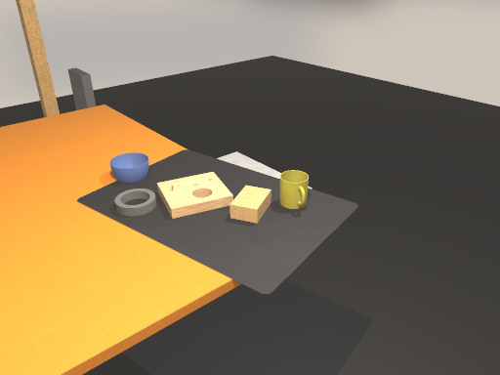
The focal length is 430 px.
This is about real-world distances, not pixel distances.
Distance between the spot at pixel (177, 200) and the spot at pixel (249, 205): 19.5 centimetres
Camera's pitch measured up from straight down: 62 degrees
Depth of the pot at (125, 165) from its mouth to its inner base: 4.9 centimetres
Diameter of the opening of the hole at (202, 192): 5.4 centimetres
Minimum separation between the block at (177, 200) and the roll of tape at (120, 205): 1.8 centimetres
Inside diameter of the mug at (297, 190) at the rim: 7.2 centimetres
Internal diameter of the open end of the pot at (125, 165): 11.0 centimetres
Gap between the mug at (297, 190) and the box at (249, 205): 2.3 centimetres
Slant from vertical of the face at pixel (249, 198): 90 degrees
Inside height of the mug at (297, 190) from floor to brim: 7.5 centimetres
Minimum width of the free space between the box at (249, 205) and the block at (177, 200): 1.9 centimetres
